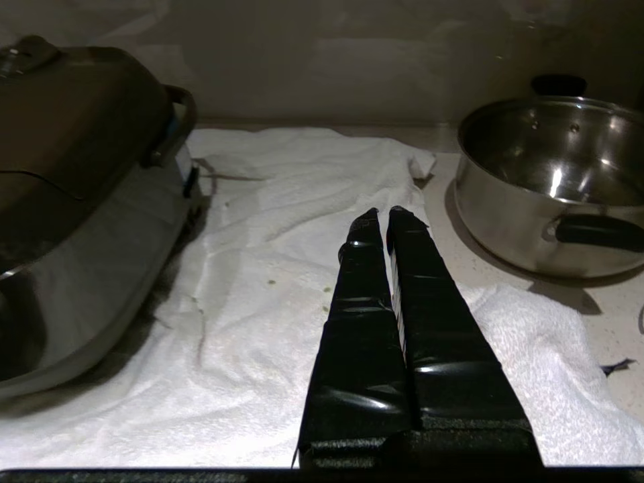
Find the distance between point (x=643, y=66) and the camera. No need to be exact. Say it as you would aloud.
fifty-seven centimetres
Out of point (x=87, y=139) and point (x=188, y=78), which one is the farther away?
point (x=188, y=78)
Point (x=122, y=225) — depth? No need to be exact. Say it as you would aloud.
thirty-eight centimetres
